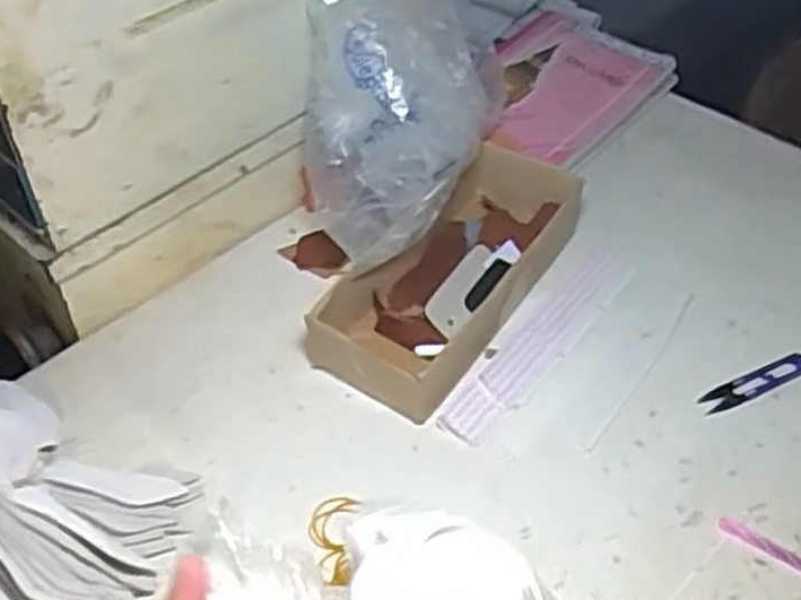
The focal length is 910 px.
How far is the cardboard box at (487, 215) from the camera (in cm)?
78.9
